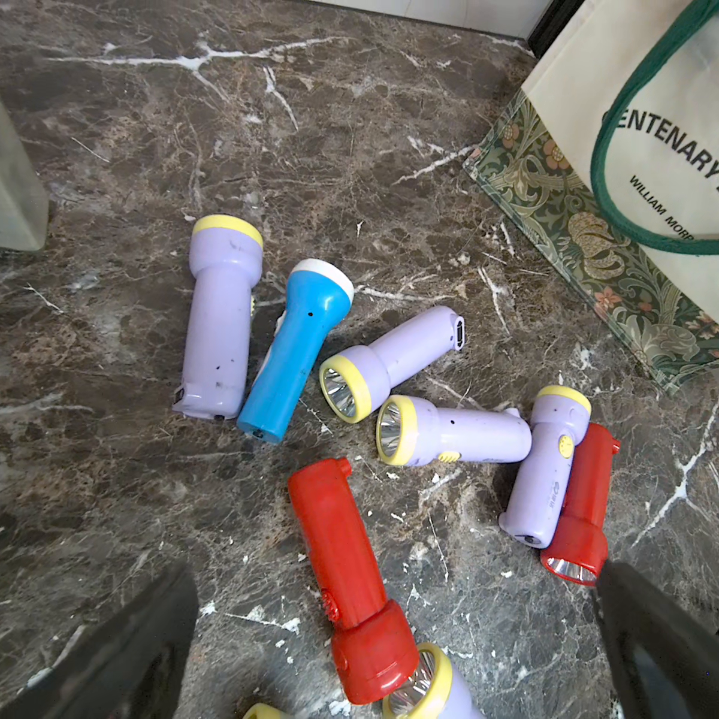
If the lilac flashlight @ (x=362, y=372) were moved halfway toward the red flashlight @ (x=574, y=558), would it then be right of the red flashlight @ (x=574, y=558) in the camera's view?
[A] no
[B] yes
[A] no

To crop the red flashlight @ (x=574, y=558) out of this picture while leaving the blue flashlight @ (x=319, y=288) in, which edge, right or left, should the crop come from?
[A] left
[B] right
[B] right

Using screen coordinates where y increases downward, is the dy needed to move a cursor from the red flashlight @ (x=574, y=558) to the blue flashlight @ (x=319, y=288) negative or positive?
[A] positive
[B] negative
[B] negative

